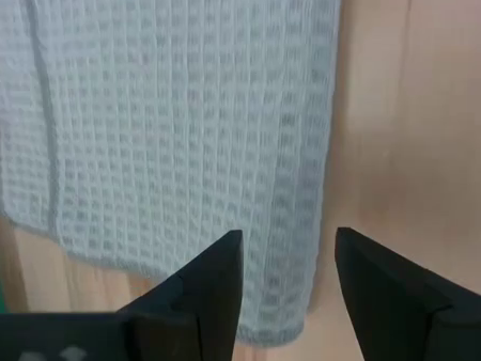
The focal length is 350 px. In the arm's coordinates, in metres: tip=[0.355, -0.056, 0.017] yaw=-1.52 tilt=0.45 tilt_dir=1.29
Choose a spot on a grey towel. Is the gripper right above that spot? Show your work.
Grey towel: at (163, 83)
Where the gripper would land: (308, 223)
Gap right in the image ≈ -0.064 m
Gap up in the image ≈ 0.053 m
Image right, in the arm's axes = (cos(yaw), sin(yaw)) = (cos(-1.52), sin(-1.52)) = (0.051, -0.999)
Image up, in the arm's axes = (-sin(yaw), cos(yaw)) = (0.999, 0.051)
Move = gap right × image right + gap up × image up = -0.064 × (0.051, -0.999) + 0.053 × (0.999, 0.051) = (0.050, 0.067) m
Target = tip + move = (0.355, -0.056) + (0.050, 0.067) = (0.405, 0.011) m
Length of the move = √(0.050² + 0.067²) = 0.084 m
Lined up (within 0.02 m)? 0.084 ≥ 0.02, so no
